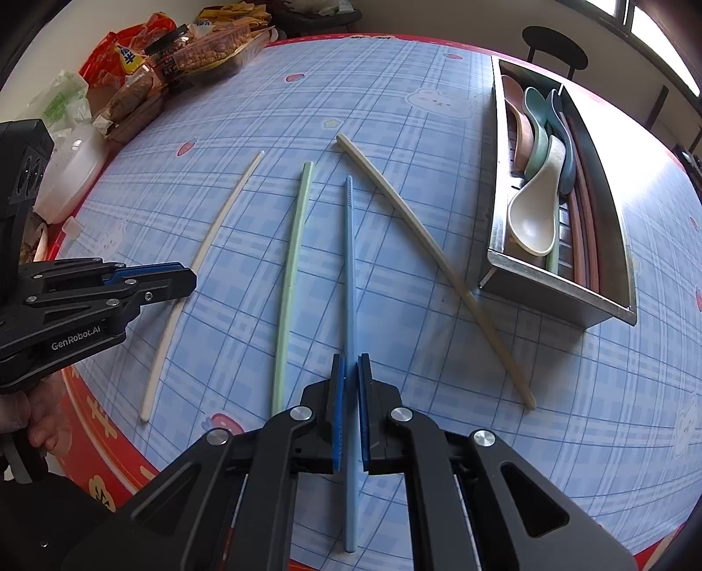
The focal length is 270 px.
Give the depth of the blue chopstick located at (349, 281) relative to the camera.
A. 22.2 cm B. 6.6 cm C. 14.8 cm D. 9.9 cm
C

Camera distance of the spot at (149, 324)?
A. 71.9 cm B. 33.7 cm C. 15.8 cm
C

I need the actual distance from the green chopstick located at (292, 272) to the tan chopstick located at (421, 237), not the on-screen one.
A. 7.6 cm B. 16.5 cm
A

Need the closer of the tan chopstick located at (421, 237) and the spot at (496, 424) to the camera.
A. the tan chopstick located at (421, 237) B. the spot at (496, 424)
B

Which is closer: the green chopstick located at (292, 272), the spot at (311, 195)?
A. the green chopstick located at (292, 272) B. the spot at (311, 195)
A

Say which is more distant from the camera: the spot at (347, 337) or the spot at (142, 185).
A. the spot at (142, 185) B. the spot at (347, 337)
A

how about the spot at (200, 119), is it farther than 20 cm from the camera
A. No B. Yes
B

